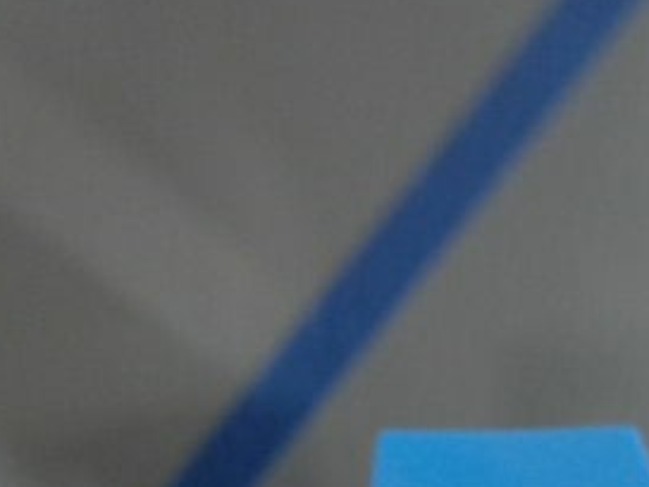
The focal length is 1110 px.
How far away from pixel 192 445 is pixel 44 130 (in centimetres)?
5.3

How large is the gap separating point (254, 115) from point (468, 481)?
0.215 ft

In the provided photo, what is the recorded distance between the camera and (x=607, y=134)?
0.180m

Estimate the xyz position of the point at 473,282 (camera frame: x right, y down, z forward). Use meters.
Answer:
(0.024, 0.006, 0.179)

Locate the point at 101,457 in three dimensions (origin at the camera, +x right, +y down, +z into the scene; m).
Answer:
(-0.034, 0.033, 0.174)

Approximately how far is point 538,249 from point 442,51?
3.5 centimetres

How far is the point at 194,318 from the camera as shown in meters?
0.174

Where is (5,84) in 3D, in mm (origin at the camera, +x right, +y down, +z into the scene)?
(-46, -23, 169)

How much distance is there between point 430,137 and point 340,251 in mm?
23

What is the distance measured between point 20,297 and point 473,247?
0.070 m

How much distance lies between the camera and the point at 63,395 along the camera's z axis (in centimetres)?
17.2

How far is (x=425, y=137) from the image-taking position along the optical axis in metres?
0.177

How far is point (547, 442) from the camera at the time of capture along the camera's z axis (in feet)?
0.498

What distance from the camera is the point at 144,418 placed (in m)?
0.174

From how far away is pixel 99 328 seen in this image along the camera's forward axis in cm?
17.2

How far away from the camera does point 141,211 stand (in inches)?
6.77

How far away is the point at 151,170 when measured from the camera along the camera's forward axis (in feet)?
0.564

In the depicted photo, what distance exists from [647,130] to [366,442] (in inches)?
2.73
